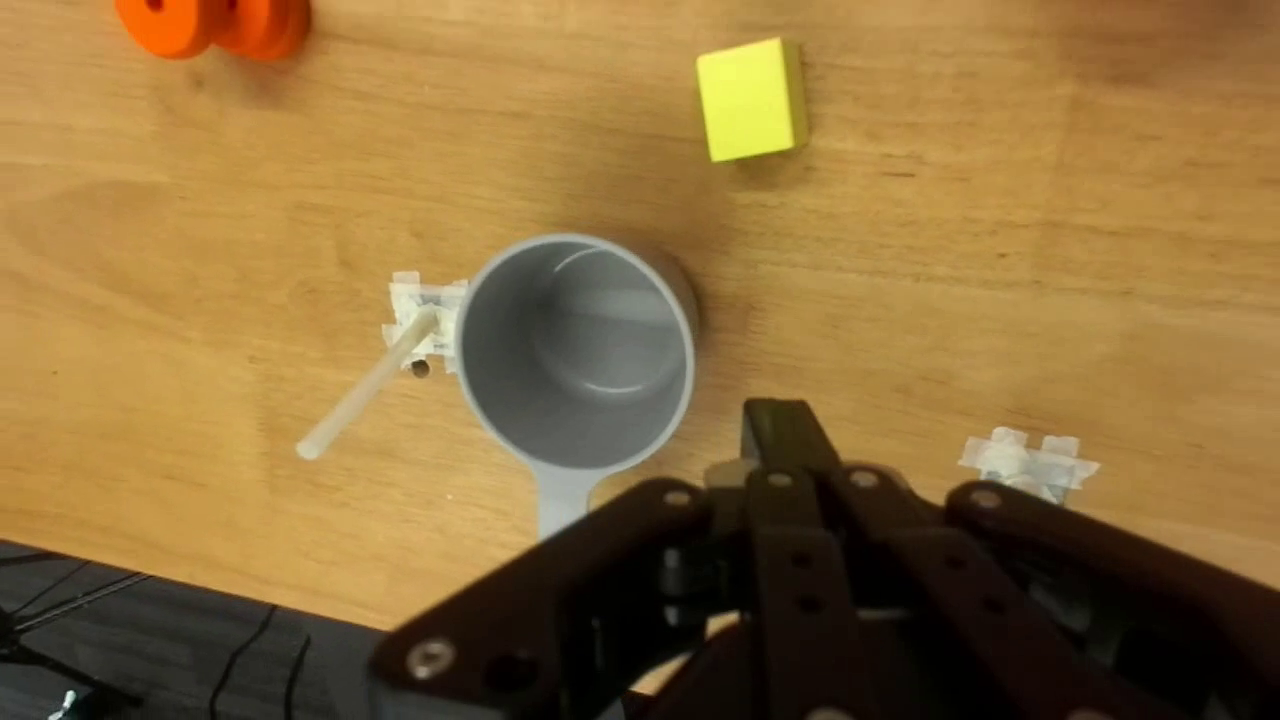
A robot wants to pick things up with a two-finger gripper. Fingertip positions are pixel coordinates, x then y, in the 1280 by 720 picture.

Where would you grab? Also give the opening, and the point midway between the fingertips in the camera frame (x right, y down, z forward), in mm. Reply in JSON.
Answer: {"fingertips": [[436, 319], [564, 328]], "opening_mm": 53, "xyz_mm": [-56, -16, 283]}

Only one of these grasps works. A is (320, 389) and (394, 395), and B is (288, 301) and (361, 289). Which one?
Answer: A

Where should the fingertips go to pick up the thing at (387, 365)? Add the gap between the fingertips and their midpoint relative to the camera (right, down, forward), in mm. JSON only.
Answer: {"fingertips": [[317, 393], [389, 385]], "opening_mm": 30, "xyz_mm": [-104, 9, 263]}

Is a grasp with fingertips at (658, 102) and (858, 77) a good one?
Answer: Yes

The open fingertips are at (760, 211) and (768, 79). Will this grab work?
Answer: No

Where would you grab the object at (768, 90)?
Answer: [[680, 115], [836, 87]]

